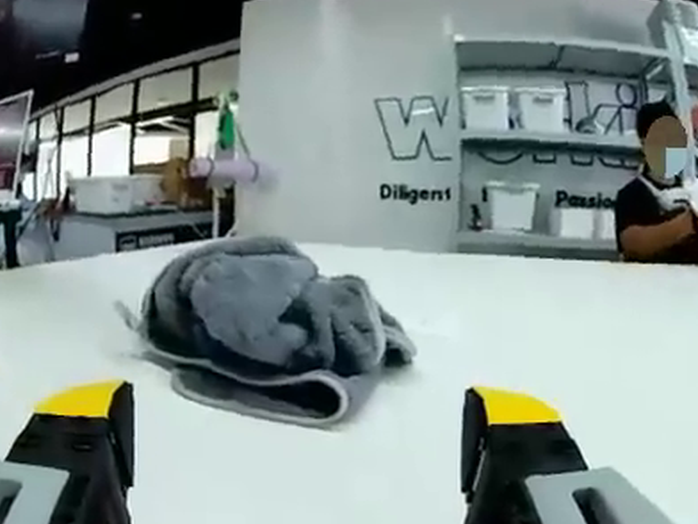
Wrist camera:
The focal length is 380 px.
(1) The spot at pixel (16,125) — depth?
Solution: Maybe 20.5 in.
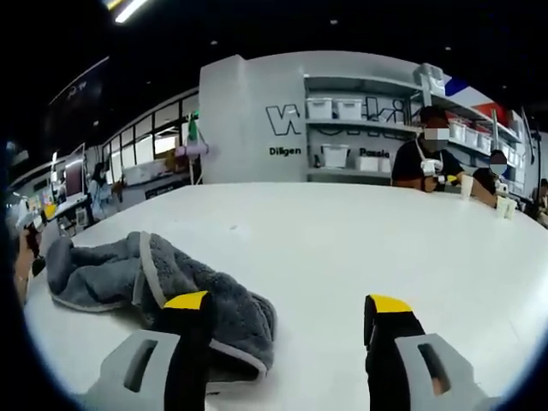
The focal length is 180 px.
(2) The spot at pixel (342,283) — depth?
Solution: Maybe 8.6 in.
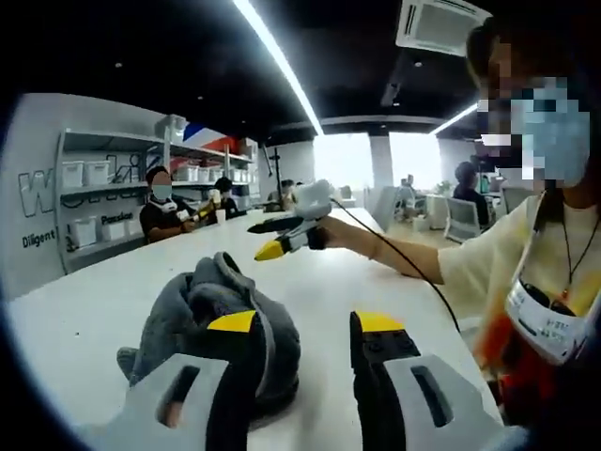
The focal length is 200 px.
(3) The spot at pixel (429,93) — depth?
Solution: Maybe 115.0 in.
